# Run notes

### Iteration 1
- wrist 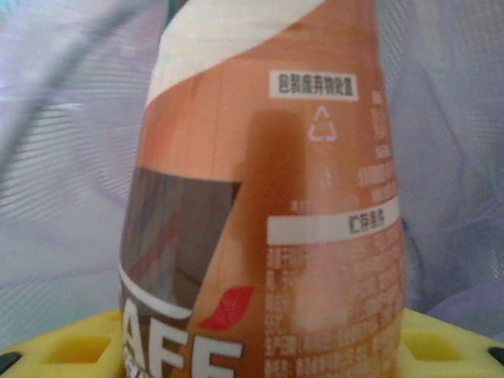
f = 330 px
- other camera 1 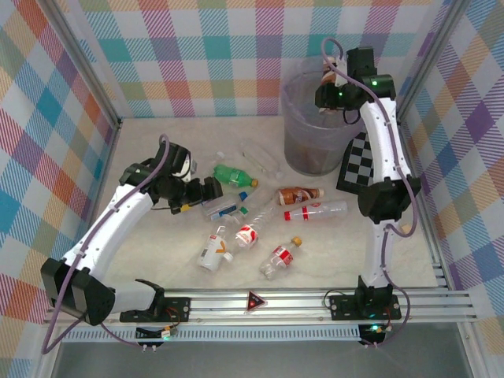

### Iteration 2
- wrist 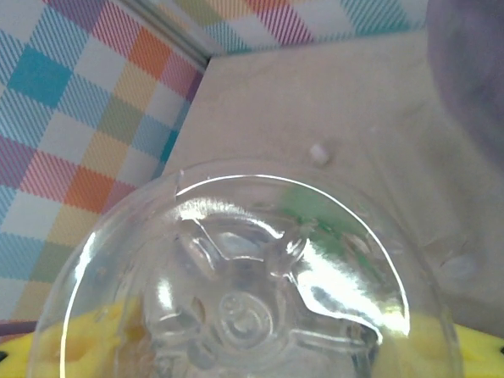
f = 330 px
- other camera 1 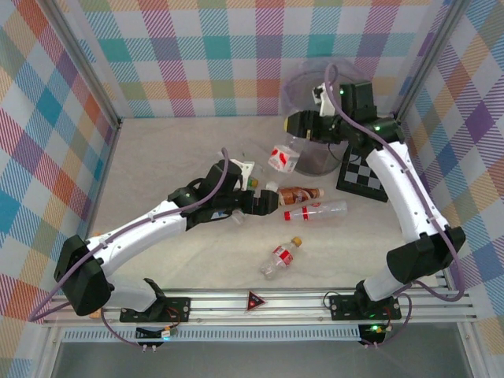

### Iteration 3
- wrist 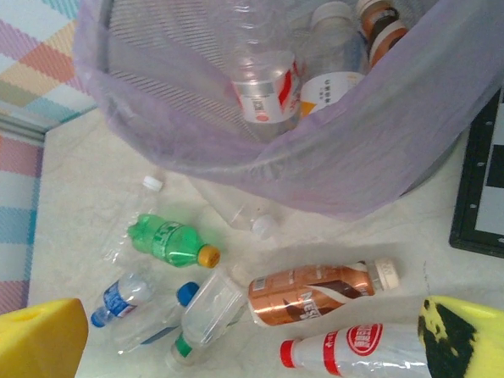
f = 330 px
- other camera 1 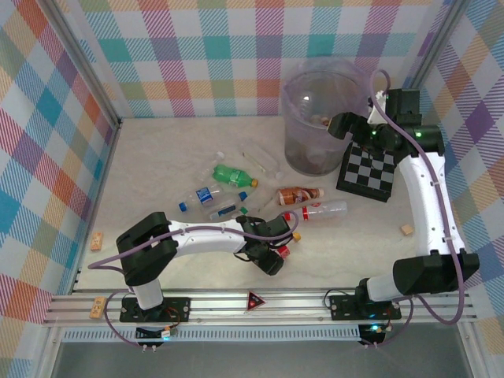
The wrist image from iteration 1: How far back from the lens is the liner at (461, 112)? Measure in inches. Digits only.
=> 6.5
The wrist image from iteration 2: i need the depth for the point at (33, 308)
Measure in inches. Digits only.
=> 27.4
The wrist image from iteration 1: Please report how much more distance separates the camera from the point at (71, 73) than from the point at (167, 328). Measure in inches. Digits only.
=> 3.7
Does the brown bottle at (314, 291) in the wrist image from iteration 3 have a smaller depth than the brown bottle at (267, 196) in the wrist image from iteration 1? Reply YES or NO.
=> NO.
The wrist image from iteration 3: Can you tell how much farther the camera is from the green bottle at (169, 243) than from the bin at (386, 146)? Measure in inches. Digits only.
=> 12.6
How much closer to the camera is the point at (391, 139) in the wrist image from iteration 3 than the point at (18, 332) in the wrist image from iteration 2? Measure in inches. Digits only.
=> 21.1
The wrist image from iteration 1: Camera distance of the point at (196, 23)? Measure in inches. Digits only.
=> 2.2
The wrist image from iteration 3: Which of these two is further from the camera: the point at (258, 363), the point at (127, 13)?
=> point at (258, 363)
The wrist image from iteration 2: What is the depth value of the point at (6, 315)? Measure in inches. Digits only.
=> 26.0
